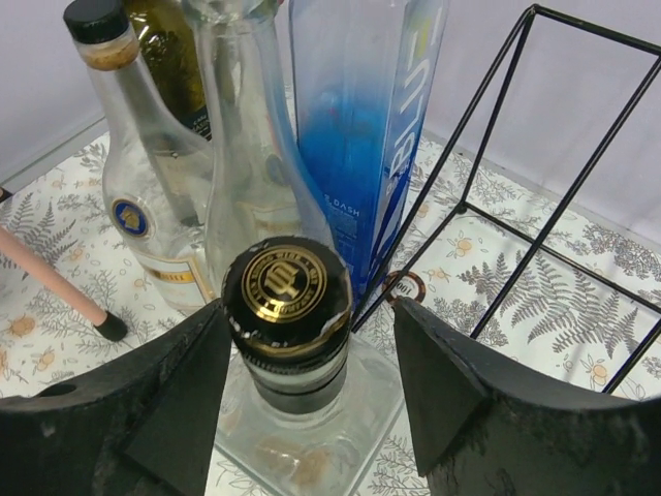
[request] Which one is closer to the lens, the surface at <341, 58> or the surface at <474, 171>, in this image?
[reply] The surface at <341, 58>
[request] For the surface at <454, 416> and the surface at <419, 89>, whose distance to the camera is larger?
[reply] The surface at <419, 89>
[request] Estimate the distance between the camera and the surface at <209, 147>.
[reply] 303 millimetres
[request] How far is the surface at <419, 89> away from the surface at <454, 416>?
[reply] 194 millimetres
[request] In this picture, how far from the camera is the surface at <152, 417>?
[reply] 77 millimetres
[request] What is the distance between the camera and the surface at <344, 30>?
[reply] 195 millimetres
